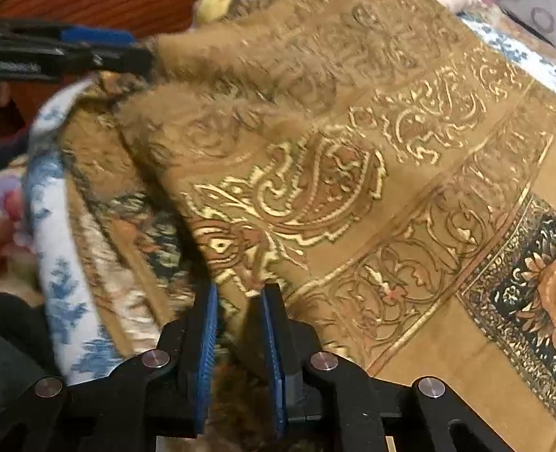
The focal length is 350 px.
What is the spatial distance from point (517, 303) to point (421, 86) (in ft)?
0.526

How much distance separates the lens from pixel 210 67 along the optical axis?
20.8cm

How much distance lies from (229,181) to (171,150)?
33 millimetres

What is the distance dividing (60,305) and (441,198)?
0.180 metres

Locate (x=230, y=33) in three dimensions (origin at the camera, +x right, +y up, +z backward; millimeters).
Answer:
(-33, 144, -234)

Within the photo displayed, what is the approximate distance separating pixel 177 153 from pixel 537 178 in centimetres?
20.7

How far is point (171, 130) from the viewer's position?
168 millimetres

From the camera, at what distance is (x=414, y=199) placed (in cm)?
14.8

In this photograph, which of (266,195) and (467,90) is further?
(467,90)

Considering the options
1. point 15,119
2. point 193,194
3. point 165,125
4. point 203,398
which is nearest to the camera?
point 203,398

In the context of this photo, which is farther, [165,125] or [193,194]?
[165,125]

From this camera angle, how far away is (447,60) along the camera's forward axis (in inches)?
9.43

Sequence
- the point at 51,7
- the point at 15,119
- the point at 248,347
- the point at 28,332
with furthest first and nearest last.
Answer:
the point at 15,119 > the point at 51,7 > the point at 28,332 > the point at 248,347

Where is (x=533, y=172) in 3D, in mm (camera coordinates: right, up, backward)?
(160, 29, -174)

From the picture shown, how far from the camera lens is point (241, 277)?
131 millimetres

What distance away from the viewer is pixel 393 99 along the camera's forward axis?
7.84 inches

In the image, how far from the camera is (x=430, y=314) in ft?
0.425

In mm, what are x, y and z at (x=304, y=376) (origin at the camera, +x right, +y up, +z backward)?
(7, -35, -78)

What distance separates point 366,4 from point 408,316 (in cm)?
24.5

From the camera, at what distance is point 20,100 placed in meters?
0.628

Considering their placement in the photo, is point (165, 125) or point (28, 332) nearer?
point (165, 125)

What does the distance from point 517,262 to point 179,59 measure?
23.1 cm

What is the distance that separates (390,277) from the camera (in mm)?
136
